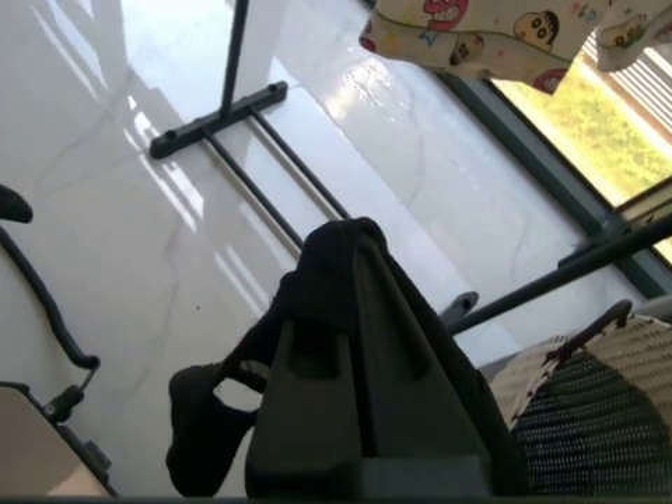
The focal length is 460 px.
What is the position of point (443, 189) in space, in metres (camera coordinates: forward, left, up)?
(1.198, -0.275, 0.161)

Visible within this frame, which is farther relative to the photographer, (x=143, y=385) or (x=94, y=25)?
(x=94, y=25)

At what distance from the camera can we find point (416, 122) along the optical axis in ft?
4.163

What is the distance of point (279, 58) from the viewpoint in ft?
3.962

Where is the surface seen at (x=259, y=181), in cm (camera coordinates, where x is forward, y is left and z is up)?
(103.6, 17.6, 16.2)

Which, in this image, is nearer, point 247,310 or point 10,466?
point 10,466

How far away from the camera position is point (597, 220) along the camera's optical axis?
124.4cm

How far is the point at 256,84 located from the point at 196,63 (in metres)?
0.161

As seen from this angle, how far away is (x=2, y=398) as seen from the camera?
50.0 centimetres

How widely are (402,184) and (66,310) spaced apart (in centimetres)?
80.6

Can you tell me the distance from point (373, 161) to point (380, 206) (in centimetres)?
13.1

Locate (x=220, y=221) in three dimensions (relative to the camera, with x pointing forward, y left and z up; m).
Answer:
(0.968, 0.250, 0.065)

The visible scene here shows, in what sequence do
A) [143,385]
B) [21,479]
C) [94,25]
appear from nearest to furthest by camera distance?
[21,479] → [143,385] → [94,25]

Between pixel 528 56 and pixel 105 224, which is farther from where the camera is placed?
pixel 105 224

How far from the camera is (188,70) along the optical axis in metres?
1.105

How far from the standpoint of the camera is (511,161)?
1.327 metres

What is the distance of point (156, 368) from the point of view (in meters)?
0.805

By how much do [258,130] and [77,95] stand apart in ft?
1.377

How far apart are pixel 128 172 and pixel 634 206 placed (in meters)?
1.249

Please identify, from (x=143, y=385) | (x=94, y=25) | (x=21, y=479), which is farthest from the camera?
(x=94, y=25)

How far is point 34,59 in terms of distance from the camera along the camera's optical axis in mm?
990

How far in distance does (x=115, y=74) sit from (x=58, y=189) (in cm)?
33.5

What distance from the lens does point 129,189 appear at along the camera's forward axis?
3.069 ft
